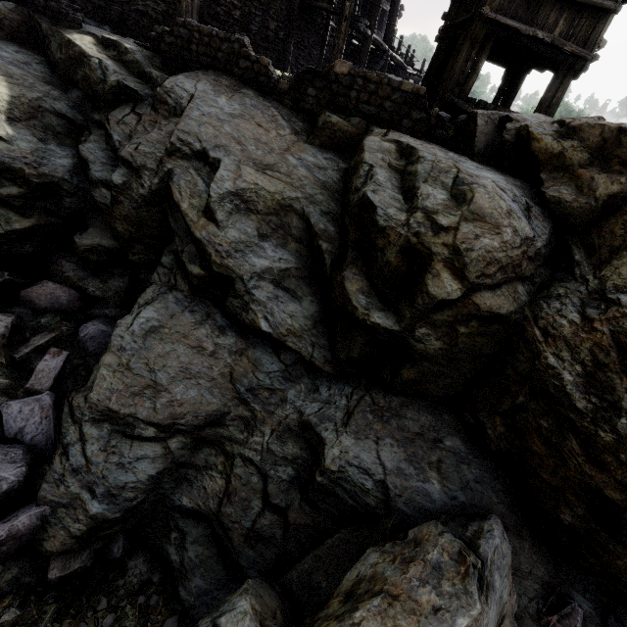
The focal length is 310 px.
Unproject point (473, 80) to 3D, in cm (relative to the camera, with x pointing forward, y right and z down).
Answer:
(964, 493, -716)

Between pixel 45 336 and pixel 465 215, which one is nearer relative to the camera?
pixel 465 215

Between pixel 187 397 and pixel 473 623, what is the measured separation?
4.10 m

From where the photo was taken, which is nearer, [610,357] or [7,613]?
[610,357]

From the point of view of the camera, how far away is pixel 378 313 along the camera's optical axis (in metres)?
4.28

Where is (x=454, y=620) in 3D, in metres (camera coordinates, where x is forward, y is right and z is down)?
(2.62, 1.17, 2.57)

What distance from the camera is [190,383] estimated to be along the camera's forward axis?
15.8 ft

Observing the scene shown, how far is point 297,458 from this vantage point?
4.61 m

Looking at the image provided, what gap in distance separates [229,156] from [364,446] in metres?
5.33

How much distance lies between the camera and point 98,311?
6.38 metres

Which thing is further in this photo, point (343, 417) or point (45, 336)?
point (45, 336)

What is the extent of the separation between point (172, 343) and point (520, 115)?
23.7ft

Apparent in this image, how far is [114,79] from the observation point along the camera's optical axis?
21.6 feet

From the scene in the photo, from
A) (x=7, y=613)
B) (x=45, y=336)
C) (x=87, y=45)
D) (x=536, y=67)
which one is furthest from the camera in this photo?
(x=536, y=67)

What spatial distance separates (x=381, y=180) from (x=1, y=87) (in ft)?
24.2

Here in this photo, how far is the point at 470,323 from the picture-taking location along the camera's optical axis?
399cm

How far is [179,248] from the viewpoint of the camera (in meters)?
5.66

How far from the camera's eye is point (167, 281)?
5.77 metres

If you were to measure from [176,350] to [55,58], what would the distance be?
23.5 ft

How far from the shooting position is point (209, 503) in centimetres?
447

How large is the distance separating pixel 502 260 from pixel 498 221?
484 millimetres

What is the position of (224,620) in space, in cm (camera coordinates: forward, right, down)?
(253, -72, 248)

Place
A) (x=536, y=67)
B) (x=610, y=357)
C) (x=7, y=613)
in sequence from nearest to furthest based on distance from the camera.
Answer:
(x=610, y=357), (x=7, y=613), (x=536, y=67)
